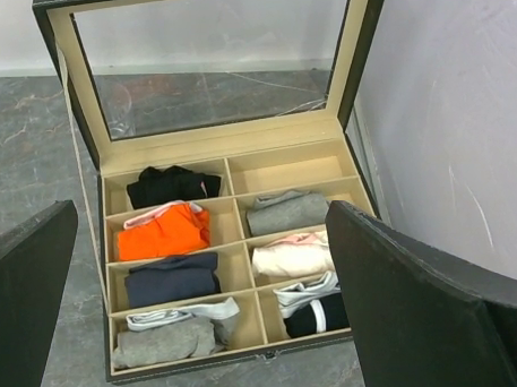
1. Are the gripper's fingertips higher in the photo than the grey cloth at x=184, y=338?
Yes.
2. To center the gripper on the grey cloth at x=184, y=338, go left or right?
Left, that's it.
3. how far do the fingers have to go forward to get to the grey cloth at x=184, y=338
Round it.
0.06 m or so.
